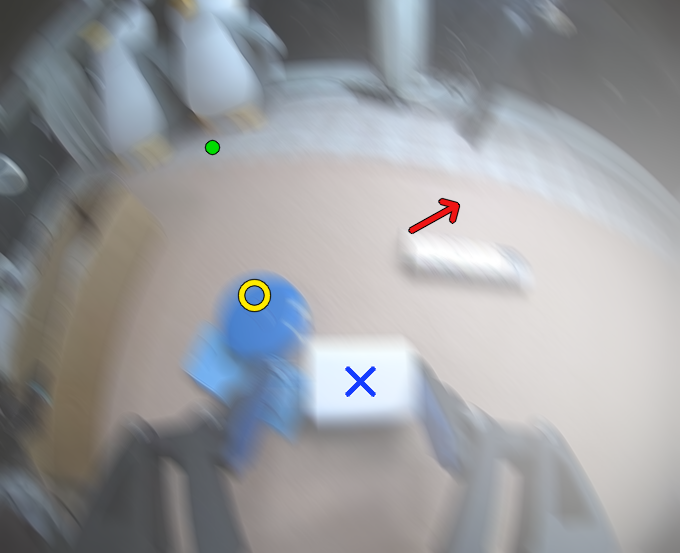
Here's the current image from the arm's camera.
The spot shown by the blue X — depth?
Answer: 0.105 m.
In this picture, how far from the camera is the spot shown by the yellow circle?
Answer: 0.142 m.
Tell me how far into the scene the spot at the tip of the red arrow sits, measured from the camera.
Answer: 0.170 m.
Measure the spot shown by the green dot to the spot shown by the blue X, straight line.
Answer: 0.296 m.
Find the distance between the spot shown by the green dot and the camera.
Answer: 0.244 m.
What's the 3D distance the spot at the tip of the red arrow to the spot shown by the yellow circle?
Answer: 0.150 m.
